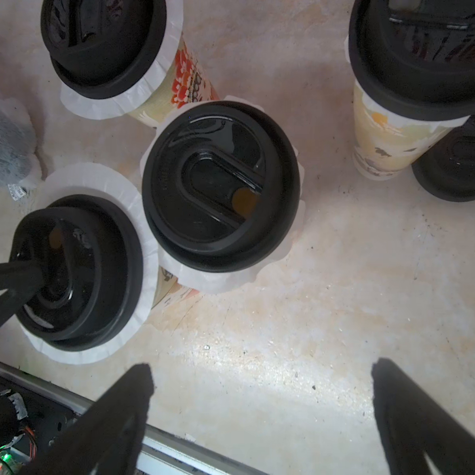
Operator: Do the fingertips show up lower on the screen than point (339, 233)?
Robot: yes
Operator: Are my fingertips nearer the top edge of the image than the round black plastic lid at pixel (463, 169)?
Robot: no
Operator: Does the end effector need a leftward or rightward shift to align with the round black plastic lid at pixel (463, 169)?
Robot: right
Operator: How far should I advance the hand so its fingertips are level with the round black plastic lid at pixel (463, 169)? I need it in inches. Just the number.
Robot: 7.9
